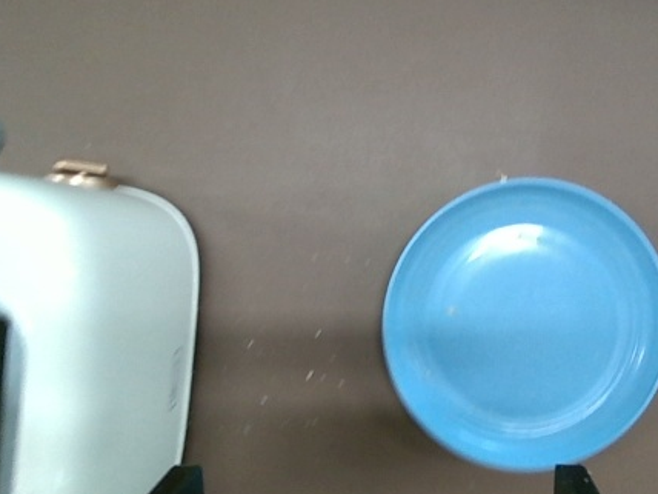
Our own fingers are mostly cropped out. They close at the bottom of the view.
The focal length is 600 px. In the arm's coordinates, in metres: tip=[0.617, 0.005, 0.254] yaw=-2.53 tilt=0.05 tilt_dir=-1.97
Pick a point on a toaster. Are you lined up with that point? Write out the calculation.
Toaster: pixel (60, 277)
Going straight down, the gripper lands at: (389, 324)
Offset right in the image ≈ -0.139 m
Offset up in the image ≈ 0.049 m
Image right, in the arm's axes = (cos(yaw), sin(yaw)) = (cos(-2.53), sin(-2.53)) = (-0.819, -0.574)
Image up, in the arm's axes = (-sin(yaw), cos(yaw)) = (0.574, -0.819)
Move = offset right * image right + offset up * image up = -0.139 * (-0.819, -0.574) + 0.049 * (0.574, -0.819) = (0.142, 0.040) m
Goal = tip + move = (0.617, 0.005) + (0.142, 0.040) = (0.759, 0.045) m
Distance to move = sqrt(0.142^2 + 0.040^2) = 0.148 m
Lined up (within 0.02 m)? 0.148 >= 0.02, so no
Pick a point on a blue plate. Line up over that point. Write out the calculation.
Blue plate: pixel (528, 311)
Going straight down, the gripper lands at: (389, 324)
Offset right in the image ≈ 0.098 m
Offset up in the image ≈ 0.004 m
Image right, in the arm's axes = (cos(yaw), sin(yaw)) = (cos(-2.53), sin(-2.53)) = (-0.819, -0.574)
Image up, in the arm's axes = (-sin(yaw), cos(yaw)) = (0.574, -0.819)
Move = offset right * image right + offset up * image up = 0.098 * (-0.819, -0.574) + 0.004 * (0.574, -0.819) = (-0.078, -0.060) m
Goal = tip + move = (0.617, 0.005) + (-0.078, -0.060) = (0.539, -0.055) m
Distance to move = sqrt((-0.078)^2 + (-0.060)^2) = 0.098 m
Already lined up (within 0.02 m)? 0.098 >= 0.02, so no
